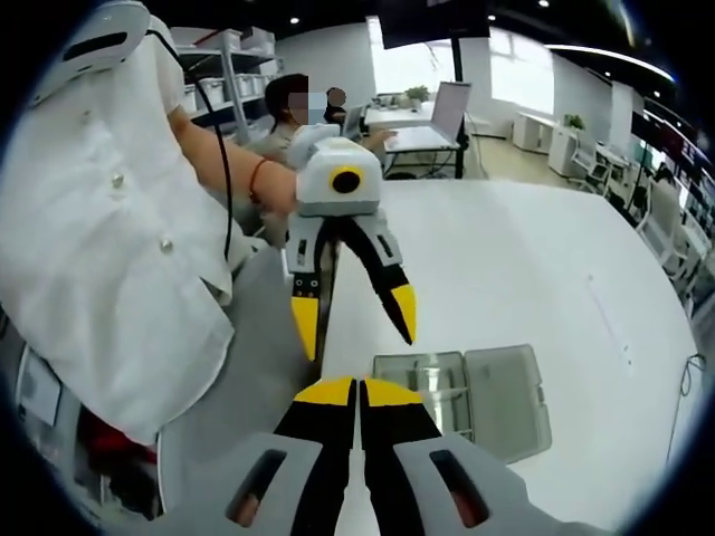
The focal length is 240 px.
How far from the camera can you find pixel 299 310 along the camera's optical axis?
174 millimetres

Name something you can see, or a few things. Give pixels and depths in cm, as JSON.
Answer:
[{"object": "box", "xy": [493, 395], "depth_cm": 23.5}]

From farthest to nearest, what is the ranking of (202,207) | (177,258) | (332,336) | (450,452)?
(332,336), (202,207), (177,258), (450,452)

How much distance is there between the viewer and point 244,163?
0.27 m

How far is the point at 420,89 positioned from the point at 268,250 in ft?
10.42

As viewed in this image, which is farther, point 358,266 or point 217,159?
point 358,266

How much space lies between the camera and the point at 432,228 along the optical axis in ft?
1.73

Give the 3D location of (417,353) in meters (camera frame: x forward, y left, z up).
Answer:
(0.323, -0.085, -0.117)

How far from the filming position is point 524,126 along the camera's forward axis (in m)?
2.86

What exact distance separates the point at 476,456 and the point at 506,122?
5.29 meters

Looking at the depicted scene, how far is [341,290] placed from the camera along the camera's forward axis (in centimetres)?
43.0

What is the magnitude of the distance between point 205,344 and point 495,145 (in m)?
4.75

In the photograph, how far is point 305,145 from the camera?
173 mm

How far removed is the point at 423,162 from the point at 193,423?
2764 mm

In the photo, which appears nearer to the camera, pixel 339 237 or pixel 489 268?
pixel 339 237

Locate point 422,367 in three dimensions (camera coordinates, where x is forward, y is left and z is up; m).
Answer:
(0.303, -0.089, -0.132)

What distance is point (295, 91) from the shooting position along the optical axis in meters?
0.67

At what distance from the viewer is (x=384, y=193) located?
2.227 feet
